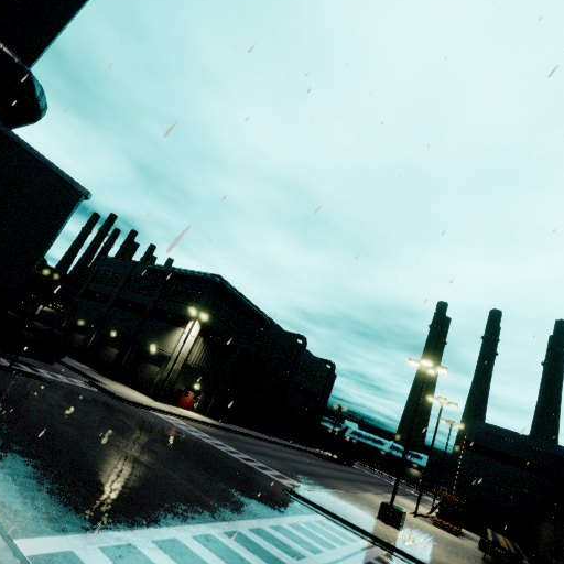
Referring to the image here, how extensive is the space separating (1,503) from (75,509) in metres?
1.50

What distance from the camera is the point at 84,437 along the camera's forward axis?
1377cm

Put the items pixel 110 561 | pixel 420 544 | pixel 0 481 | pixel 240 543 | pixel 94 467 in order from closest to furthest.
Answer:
pixel 110 561 → pixel 0 481 → pixel 240 543 → pixel 94 467 → pixel 420 544

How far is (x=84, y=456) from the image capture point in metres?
11.6

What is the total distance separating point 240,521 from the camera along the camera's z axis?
1135cm

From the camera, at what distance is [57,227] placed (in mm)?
4358

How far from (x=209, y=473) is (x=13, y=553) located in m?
11.7

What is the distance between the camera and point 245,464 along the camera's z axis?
22.1 m

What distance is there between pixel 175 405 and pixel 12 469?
101 ft

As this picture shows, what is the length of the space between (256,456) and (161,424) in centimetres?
815

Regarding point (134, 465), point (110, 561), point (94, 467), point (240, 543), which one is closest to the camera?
point (110, 561)

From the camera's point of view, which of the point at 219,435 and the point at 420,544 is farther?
the point at 219,435

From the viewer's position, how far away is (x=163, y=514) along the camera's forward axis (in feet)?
31.1

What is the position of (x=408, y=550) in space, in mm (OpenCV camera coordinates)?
(5853, 12531, 15486)

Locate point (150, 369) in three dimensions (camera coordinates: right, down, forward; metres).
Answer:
(-14.51, 9.95, 38.75)

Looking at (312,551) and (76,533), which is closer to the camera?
(76,533)

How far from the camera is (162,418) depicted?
27.7 m

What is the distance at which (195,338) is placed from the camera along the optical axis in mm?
38839

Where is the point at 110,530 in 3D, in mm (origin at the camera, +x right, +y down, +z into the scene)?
(-3784, 5545, 7564)

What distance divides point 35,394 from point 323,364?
5277 centimetres

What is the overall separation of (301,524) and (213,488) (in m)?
3.87

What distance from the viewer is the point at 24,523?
21.6 feet

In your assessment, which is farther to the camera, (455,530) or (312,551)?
(455,530)
